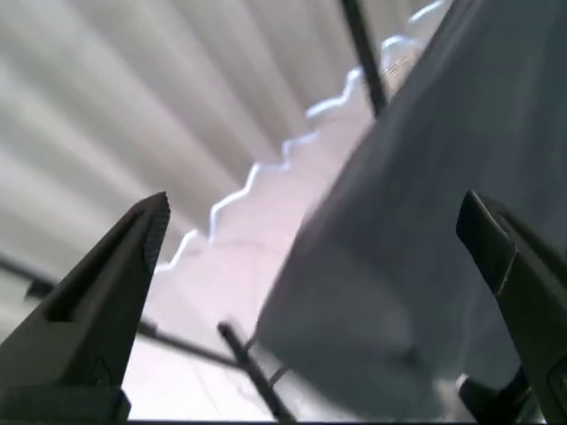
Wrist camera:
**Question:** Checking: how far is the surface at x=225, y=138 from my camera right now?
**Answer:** It's roughly 141.1 cm from the lens.

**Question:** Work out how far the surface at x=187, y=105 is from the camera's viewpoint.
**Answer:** 125.0 cm from the camera.

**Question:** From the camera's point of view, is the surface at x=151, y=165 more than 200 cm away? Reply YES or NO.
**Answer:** NO

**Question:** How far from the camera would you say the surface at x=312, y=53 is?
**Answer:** I'd estimate 142.2 cm.

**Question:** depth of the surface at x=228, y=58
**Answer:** Looks like 124.3 cm.

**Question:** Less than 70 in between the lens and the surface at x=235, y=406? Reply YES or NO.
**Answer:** YES

